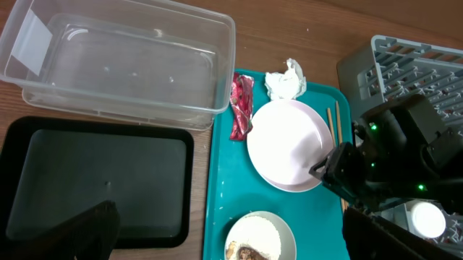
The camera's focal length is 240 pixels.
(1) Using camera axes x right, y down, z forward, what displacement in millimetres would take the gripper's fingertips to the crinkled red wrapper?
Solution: (23, -130, 371)
